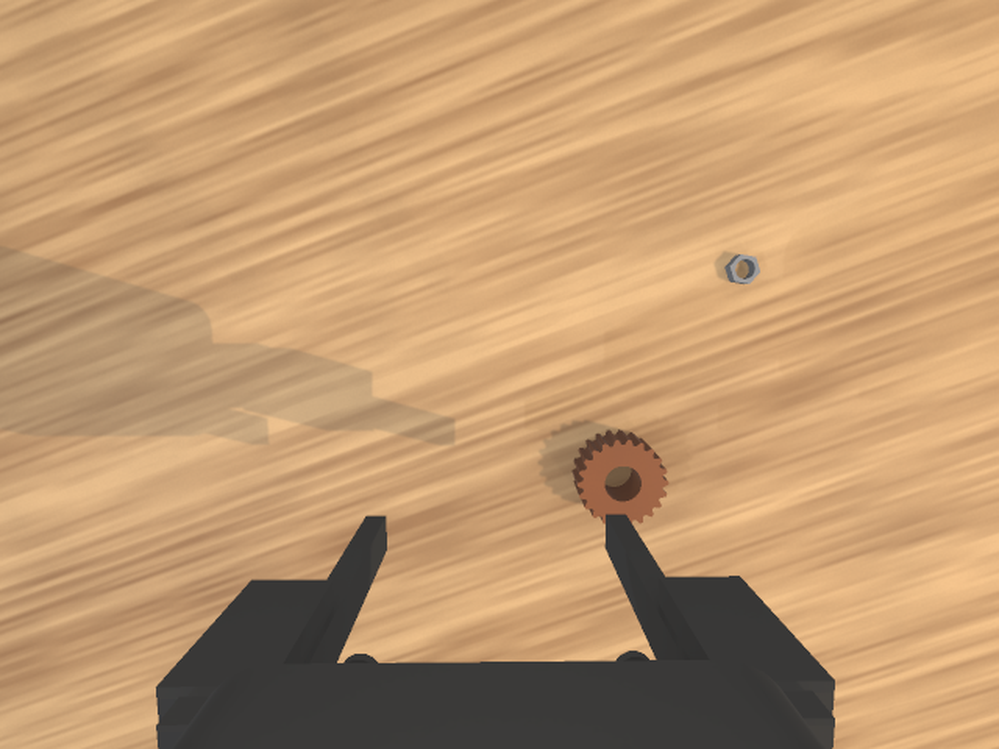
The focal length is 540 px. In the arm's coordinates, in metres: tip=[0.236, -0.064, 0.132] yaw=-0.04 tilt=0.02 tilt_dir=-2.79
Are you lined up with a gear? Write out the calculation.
Gear: pixel (628, 493)
Going straight down, the gripper lands at: (498, 466)
Gap right in the image ≈ 0.047 m
Gap up in the image ≈ -0.007 m
Image right, in the arm's axes = (cos(yaw), sin(yaw)) = (cos(-0.04), sin(-0.04)) = (0.999, -0.040)
Image up, in the arm's axes = (-sin(yaw), cos(yaw)) = (0.040, 0.999)
Move = gap right × image right + gap up × image up = 0.047 × (0.999, -0.040) + (-0.007) × (0.040, 0.999) = (0.047, -0.009) m
Target = tip + move = (0.236, -0.064) + (0.047, -0.009) = (0.283, -0.073) m
Length of the move = √(0.047² + (-0.009)²) = 0.048 m
Lined up (within 0.02 m)? 0.048 ≥ 0.02, so no
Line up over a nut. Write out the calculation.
Nut: pixel (751, 272)
Going straight down, the gripper lands at: (498, 466)
Gap right in the image ≈ 0.091 m
Gap up in the image ≈ 0.073 m
Image right, in the arm's axes = (cos(yaw), sin(yaw)) = (cos(-0.04), sin(-0.04)) = (0.999, -0.040)
Image up, in the arm's axes = (-sin(yaw), cos(yaw)) = (0.040, 0.999)
Move = gap right × image right + gap up × image up = 0.091 × (0.999, -0.040) + 0.073 × (0.040, 0.999) = (0.094, 0.069) m
Target = tip + move = (0.236, -0.064) + (0.094, 0.069) = (0.330, 0.005) m
Length of the move = √(0.094² + 0.069²) = 0.117 m
Lined up before moving (within 0.02 m)? 0.117 ≥ 0.02, so no
